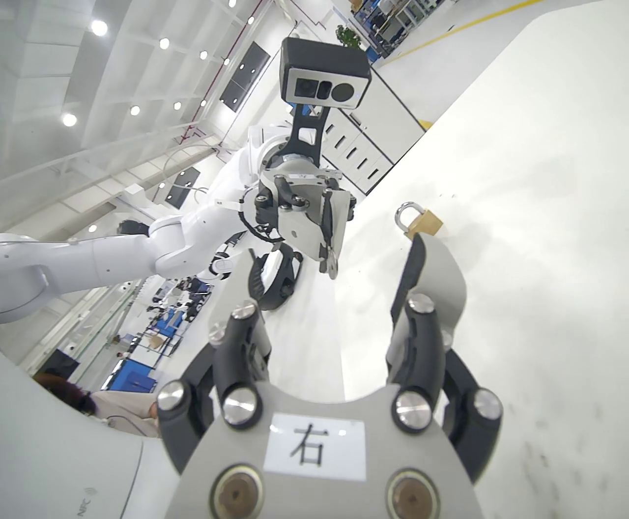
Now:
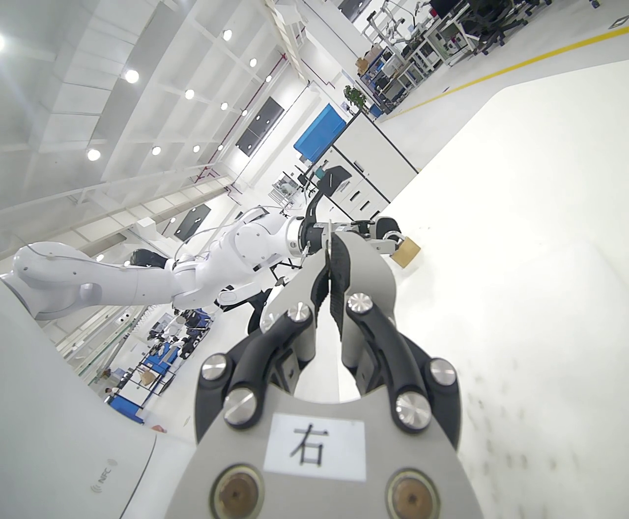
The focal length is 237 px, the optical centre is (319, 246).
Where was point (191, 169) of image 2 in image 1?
[175, 129]
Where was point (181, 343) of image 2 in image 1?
[185, 307]
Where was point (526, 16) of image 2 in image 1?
out of view
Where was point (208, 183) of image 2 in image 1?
[194, 144]
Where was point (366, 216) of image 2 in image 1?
[363, 175]
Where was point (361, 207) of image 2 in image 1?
[358, 165]
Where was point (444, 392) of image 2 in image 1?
on the gripper
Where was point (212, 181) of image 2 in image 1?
[198, 141]
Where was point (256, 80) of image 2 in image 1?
[237, 23]
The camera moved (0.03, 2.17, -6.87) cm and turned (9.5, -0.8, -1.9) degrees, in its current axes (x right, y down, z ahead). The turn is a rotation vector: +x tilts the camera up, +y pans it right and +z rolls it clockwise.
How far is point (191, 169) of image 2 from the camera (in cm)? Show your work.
Same point in image 1: (175, 129)
Lens distortion: too large to triangulate
Depth by eye ≈ 578.0 cm
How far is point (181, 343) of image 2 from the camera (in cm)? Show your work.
Same point in image 1: (185, 307)
Lens distortion: too large to triangulate
Depth by eye ≈ 461.7 cm
